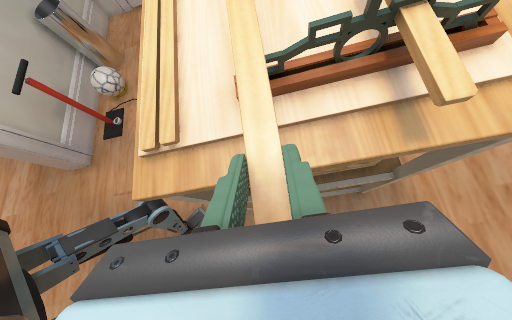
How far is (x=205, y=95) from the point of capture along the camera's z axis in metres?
0.333

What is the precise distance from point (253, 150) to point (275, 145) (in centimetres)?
1.7

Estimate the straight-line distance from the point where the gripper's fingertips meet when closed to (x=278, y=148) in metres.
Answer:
0.014

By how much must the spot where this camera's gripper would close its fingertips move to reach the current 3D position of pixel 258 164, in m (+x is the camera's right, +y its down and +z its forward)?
(-0.006, 0.003, -0.007)

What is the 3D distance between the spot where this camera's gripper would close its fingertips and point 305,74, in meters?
0.188

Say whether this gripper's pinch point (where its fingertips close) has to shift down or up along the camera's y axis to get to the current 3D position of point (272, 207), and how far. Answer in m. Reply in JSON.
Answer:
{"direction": "down", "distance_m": 0.033}

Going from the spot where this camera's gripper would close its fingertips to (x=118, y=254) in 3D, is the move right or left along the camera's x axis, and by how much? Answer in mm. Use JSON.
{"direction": "left", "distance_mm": 57}

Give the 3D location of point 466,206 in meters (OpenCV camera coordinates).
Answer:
(0.992, 0.219, 0.925)

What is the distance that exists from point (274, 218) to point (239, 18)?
0.614ft

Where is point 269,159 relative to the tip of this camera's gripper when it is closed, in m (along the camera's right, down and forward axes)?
(0.002, -0.001, -0.007)

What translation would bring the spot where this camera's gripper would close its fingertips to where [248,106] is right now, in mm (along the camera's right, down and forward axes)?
(-14, -44, 8)

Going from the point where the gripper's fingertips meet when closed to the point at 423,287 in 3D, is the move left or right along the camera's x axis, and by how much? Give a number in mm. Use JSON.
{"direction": "right", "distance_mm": 26}

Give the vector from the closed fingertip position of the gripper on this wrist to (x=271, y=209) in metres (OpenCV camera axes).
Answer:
(0.003, 0.034, -0.017)

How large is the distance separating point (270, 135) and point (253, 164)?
0.026 m

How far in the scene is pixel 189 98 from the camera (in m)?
0.339

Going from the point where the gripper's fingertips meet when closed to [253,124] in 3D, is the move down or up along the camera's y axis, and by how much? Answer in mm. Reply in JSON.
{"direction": "up", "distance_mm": 28}

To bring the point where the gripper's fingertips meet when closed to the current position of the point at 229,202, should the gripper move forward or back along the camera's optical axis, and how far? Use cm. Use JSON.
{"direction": "back", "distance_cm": 5.1}

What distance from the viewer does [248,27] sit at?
0.184 m

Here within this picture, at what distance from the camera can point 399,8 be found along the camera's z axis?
0.701 ft

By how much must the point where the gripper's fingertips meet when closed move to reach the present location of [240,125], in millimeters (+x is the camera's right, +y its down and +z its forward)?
(-32, -54, 152)
